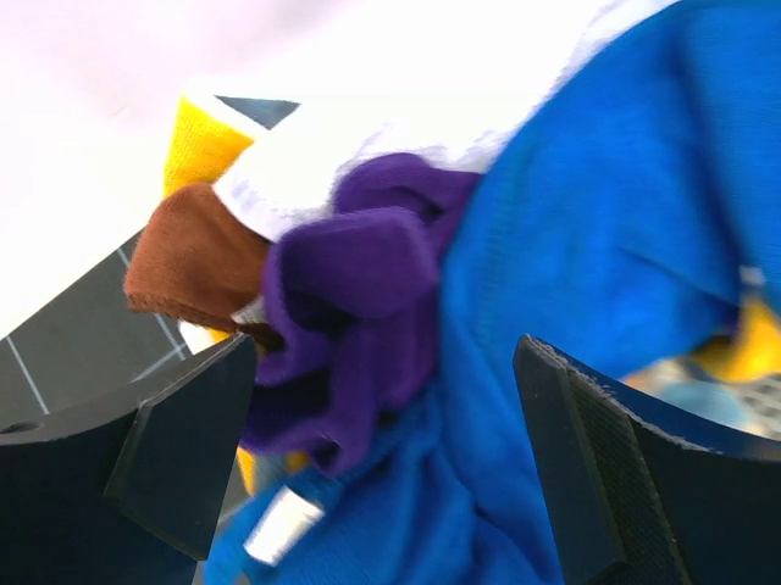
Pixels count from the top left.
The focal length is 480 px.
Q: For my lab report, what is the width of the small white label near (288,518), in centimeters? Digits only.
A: 1.5
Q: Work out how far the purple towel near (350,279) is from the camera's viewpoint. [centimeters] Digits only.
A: 17.3
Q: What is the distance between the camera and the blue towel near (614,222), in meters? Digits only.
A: 0.196
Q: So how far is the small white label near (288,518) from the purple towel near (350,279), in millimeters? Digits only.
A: 85
